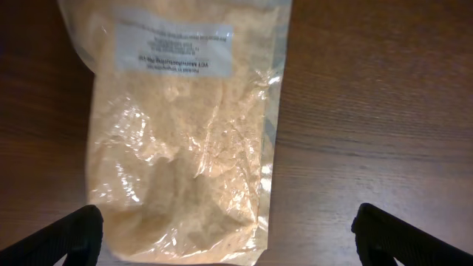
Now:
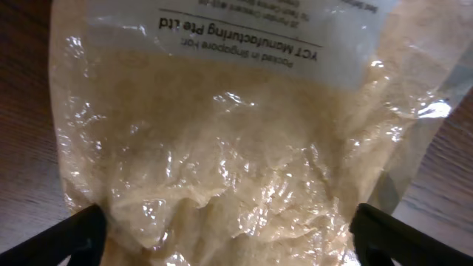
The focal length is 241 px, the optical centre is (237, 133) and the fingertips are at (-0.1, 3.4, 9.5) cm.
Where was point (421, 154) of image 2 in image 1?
[277, 102]
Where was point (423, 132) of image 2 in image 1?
[274, 91]
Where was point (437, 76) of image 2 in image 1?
[267, 63]
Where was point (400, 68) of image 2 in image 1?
[249, 62]
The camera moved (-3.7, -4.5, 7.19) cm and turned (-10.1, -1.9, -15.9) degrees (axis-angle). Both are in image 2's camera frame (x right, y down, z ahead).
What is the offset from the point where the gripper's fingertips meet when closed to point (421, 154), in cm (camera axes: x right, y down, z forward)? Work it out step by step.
Same point in image 1: (277, 102)
Lens distortion: small
With the camera's turn undone = (277, 102) rotated by (10.1, 1.9, 15.9) degrees = (300, 72)
Disparity in x = 300 - 421 = -121 px
Pixels from centre = 300 - 237 = 63 px
Depth = (focal length * move right - pixels from centre * move ahead) / disparity = (241 * (-3.7) - 63 * 7.19) / (-121) = (-891.7 - 452.97) / (-121) = -1344.67 / (-121) = 11.1 cm
Right of the camera = (x - centre x) * depth / focal length = (421 - 237) * 11.1 / 241 = 8.5 cm
Down from the camera = (y - centre y) * depth / focal length = (154 - 133) * 11.1 / 241 = 1.0 cm
From the fingertips = (right, down, depth) - fingertips = (8.5, 1.0, 11.1) - (-0.1, 3.4, 9.5) = (8.6, -2.4, 1.6) cm
Between the fingers? no
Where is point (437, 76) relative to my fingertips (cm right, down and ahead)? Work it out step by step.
Same point in image 1: (267, 63)
Lens distortion: small
With the camera's turn undone = (267, 63) rotated by (10.1, 1.9, 15.9) degrees = (303, 27)
Disparity in x = 303 - 437 = -134 px
Pixels from centre = 303 - 237 = 66 px
Depth = (focal length * move right - pixels from centre * move ahead) / disparity = (241 * (-3.7) - 66 * 7.19) / (-134) = (-891.7 - 474.54) / (-134) = -1366.24 / (-134) = 10.2 cm
Right of the camera: about 8.6 cm
Down from the camera: about -2.5 cm
From the fingertips = (right, down, depth) - fingertips = (8.6, -2.5, 10.2) - (-0.1, 3.4, 9.5) = (8.7, -5.9, 0.7) cm
Between the fingers? no
